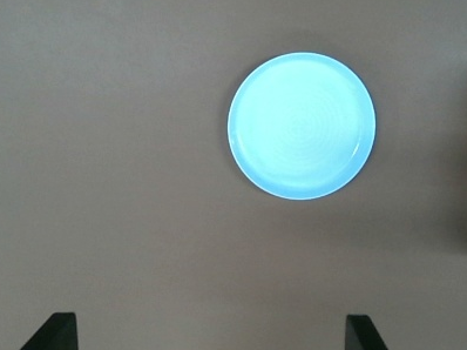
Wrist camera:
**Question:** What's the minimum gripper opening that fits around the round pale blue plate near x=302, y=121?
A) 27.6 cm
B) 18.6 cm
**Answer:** B)

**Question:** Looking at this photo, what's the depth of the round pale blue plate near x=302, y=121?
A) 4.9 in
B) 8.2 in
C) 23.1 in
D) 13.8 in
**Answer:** C)

